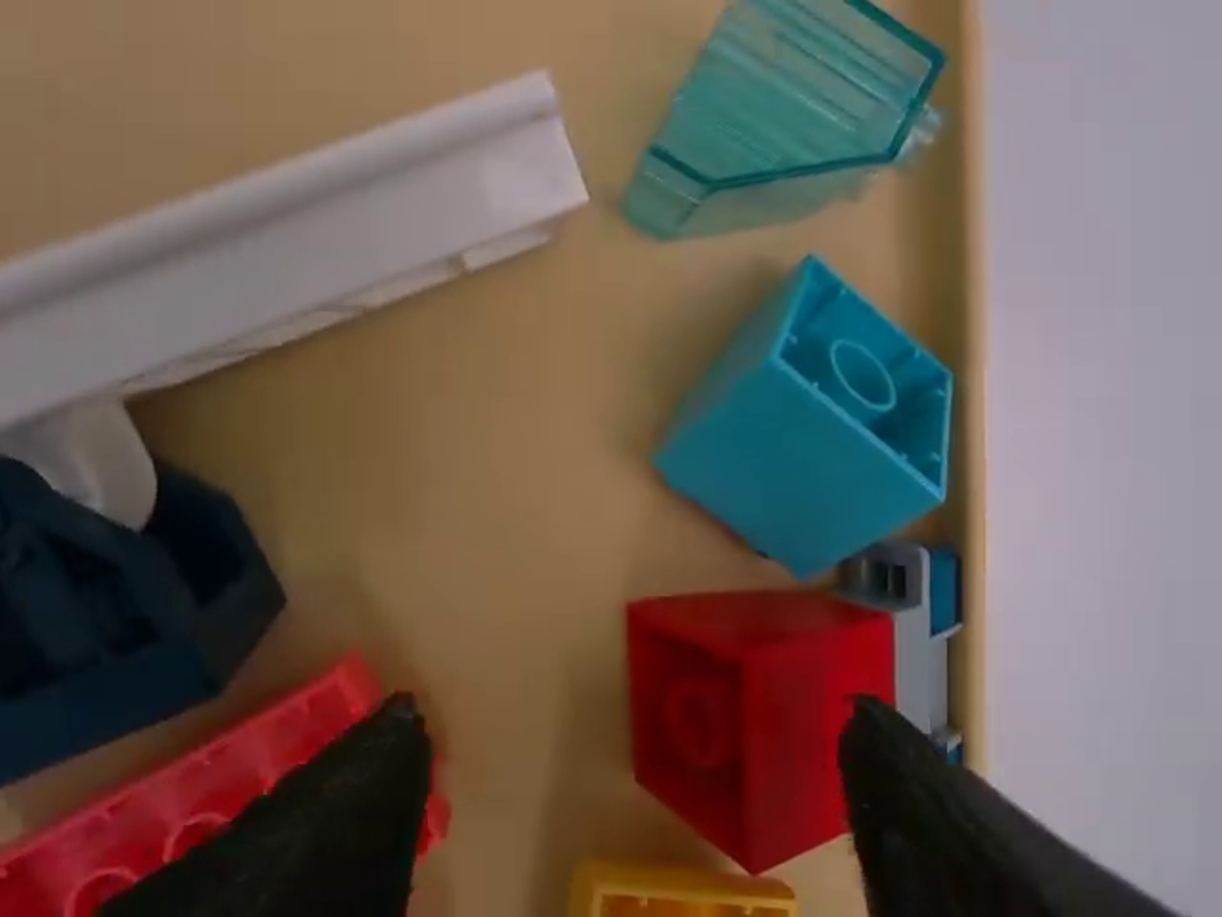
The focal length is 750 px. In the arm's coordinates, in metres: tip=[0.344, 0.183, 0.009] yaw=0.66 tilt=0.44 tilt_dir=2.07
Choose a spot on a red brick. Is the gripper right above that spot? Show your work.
Red brick: pixel (212, 805)
Spot straight below the gripper: (616, 660)
Error right in the image ~ -0.063 m
Error up in the image ~ -0.017 m
Image right, in the arm's axes = (cos(yaw), sin(yaw)) = (cos(0.66), sin(0.66)) = (0.790, 0.613)
Image up, in the arm's axes = (-sin(yaw), cos(yaw)) = (-0.613, 0.790)
Move = error right * image right + error up * image up = -0.063 * (0.790, 0.613) + (-0.017) * (-0.613, 0.790) = (-0.039, -0.052) m
Goal = tip + move = (0.344, 0.183) + (-0.039, -0.052) = (0.305, 0.131) m
Length of the move = sqrt((-0.039)**2 + (-0.052)**2) = 0.065 m
Lined up (within 0.02 m)? 0.065 >= 0.02, so no
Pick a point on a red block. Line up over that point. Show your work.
Red block: pixel (774, 698)
Spot straight below the gripper: (616, 660)
Error right in the image ~ 0.020 m
Error up in the image ~ 0.002 m
Image right, in the arm's axes = (cos(yaw), sin(yaw)) = (cos(0.66), sin(0.66)) = (0.790, 0.613)
Image up, in the arm's axes = (-sin(yaw), cos(yaw)) = (-0.613, 0.790)
Move = error right * image right + error up * image up = 0.020 * (0.790, 0.613) + 0.002 * (-0.613, 0.790) = (0.015, 0.014) m
Goal = tip + move = (0.344, 0.183) + (0.015, 0.014) = (0.359, 0.197) m
Length of the move = sqrt(0.015**2 + 0.014**2) = 0.021 m
Lined up before the move (within 0.02 m)? 0.021 >= 0.02, so no
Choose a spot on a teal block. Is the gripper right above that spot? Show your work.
Teal block: pixel (812, 430)
Spot straight below the gripper: (616, 660)
Error right in the image ~ 0.025 m
Error up in the image ~ 0.039 m
Image right, in the arm's axes = (cos(yaw), sin(yaw)) = (cos(0.66), sin(0.66)) = (0.790, 0.613)
Image up, in the arm's axes = (-sin(yaw), cos(yaw)) = (-0.613, 0.790)
Move = error right * image right + error up * image up = 0.025 * (0.790, 0.613) + 0.039 * (-0.613, 0.790) = (-0.004, 0.046) m
Goal = tip + move = (0.344, 0.183) + (-0.004, 0.046) = (0.340, 0.229) m
Length of the move = sqrt((-0.004)**2 + 0.046**2) = 0.046 m
Lined up (within 0.02 m)? 0.046 >= 0.02, so no
